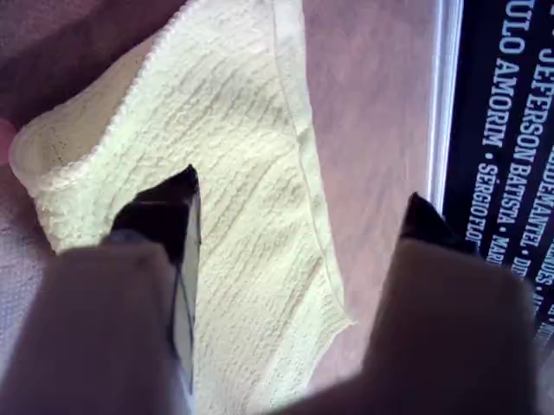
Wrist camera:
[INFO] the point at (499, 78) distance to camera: 22.7 inches
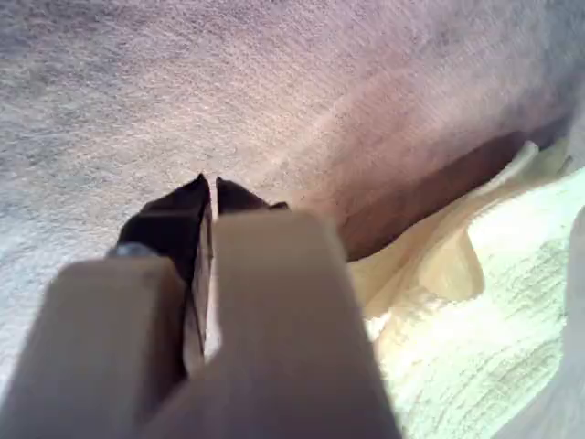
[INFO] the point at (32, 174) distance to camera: 3.1 inches
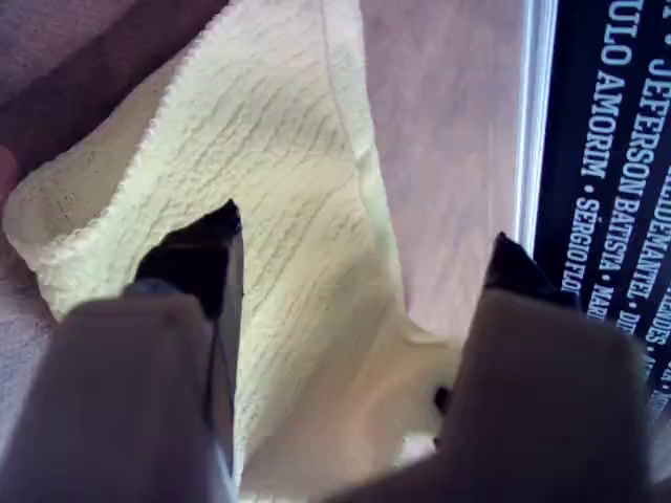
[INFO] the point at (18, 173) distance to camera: 4.3 inches
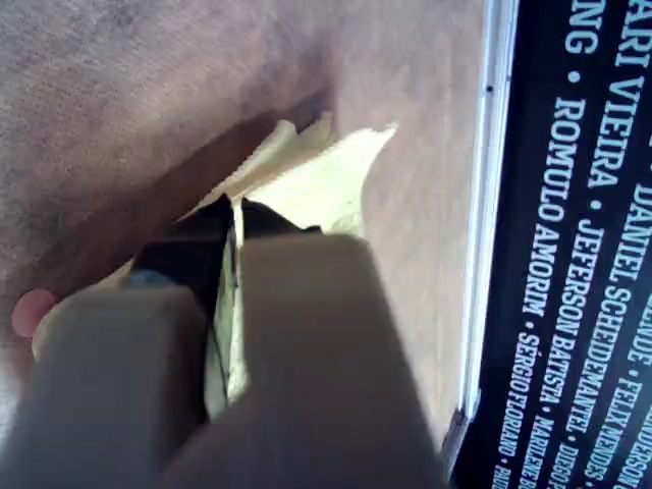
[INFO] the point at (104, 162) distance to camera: 5.1 inches
